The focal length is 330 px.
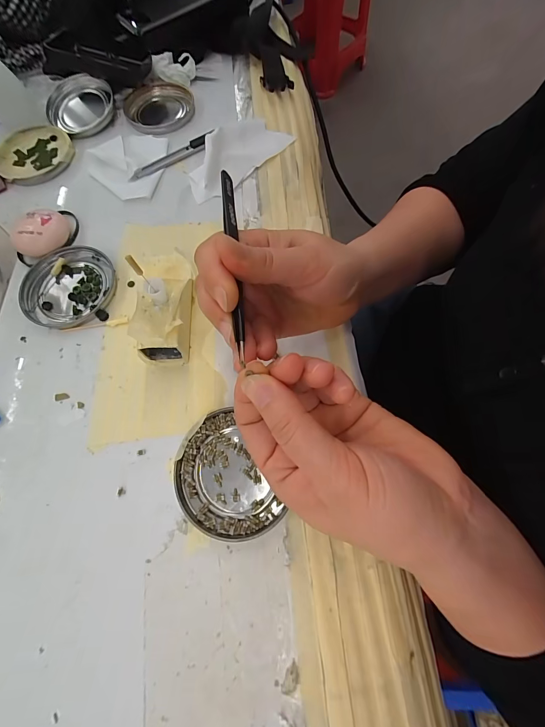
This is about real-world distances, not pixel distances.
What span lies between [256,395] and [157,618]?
157 mm

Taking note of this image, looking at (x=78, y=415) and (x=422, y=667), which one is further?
(x=78, y=415)

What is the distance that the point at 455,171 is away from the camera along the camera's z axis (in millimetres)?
303

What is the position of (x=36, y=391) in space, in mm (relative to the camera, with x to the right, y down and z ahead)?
(-183, 20, 246)

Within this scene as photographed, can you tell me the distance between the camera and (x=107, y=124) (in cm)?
34.3

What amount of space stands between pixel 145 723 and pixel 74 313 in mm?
266

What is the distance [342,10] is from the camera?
140.5cm

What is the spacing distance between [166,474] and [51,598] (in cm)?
9.5

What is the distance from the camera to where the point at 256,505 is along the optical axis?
222 mm

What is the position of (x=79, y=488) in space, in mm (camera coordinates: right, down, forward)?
(-132, 83, 225)

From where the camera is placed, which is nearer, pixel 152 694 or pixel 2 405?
pixel 152 694

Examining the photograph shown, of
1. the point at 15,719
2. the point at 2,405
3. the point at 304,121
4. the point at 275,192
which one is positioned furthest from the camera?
the point at 304,121

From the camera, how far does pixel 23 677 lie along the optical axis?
19.5 centimetres

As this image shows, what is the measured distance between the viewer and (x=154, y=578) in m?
0.21

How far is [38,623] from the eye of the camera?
203 millimetres

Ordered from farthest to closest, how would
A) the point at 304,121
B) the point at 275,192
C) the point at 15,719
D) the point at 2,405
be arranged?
the point at 304,121 > the point at 275,192 > the point at 2,405 > the point at 15,719

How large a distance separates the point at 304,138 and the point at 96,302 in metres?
0.27

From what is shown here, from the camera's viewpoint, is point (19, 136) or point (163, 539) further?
point (19, 136)

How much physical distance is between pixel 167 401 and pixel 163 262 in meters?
0.11

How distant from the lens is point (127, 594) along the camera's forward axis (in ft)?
0.68

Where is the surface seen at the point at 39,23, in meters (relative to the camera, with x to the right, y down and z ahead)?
(-0.303, -0.443, 0.371)

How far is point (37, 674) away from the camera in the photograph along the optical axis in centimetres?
19.5

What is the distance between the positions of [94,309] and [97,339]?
1.07 inches
